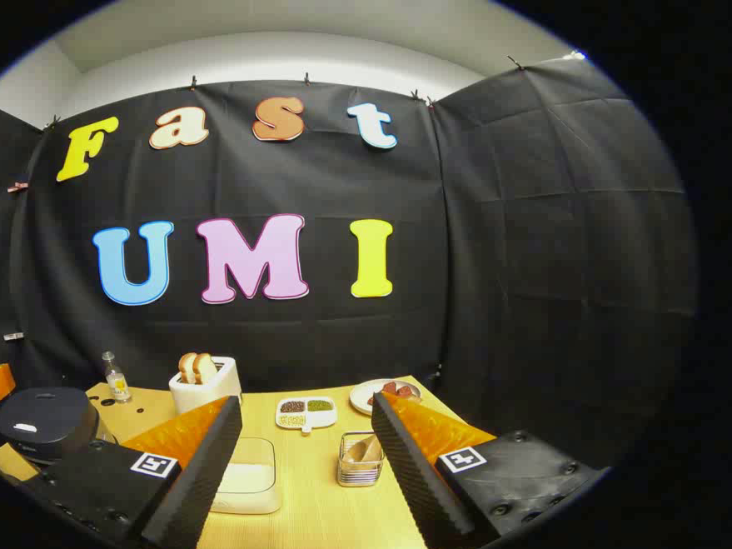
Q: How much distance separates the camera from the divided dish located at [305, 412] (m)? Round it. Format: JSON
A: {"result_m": 0.60}
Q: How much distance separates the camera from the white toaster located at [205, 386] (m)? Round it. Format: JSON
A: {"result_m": 0.45}
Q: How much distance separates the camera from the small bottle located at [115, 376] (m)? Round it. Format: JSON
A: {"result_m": 0.45}
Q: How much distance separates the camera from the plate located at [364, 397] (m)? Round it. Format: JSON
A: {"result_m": 0.70}
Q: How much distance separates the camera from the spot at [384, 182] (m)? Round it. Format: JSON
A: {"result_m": 1.04}
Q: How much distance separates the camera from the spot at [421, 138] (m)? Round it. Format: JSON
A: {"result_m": 1.15}
